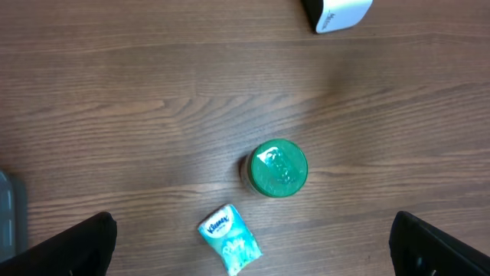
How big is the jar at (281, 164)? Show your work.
Physical span ≈ 6.9 cm
Edge pixels: (255, 191), (299, 147)
Apparent span = √((299 - 255)² + (191 - 147)²) = 62 px
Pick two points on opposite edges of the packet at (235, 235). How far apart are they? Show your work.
Physical span ≈ 4.5 cm
Edge pixels: (215, 250), (247, 228)
Apparent span = √((247 - 215)² + (250 - 228)²) = 39 px
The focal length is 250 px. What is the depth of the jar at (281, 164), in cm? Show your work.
Distance = focal length · physical span / apparent span = 250 · 6.9 / 62 = 27.8 cm
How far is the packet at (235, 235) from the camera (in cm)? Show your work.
Distance = focal length · physical span / apparent span = 250 · 4.5 / 39 = 28.8 cm
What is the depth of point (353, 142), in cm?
38.7
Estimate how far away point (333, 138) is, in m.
0.383
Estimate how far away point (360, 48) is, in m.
0.424
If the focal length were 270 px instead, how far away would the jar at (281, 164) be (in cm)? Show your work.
Distance = focal length · physical span / apparent span = 270 · 6.9 / 62 = 30.0 cm
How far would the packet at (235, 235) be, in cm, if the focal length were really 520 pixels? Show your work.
Distance = focal length · physical span / apparent span = 520 · 4.5 / 39 = 60.0 cm
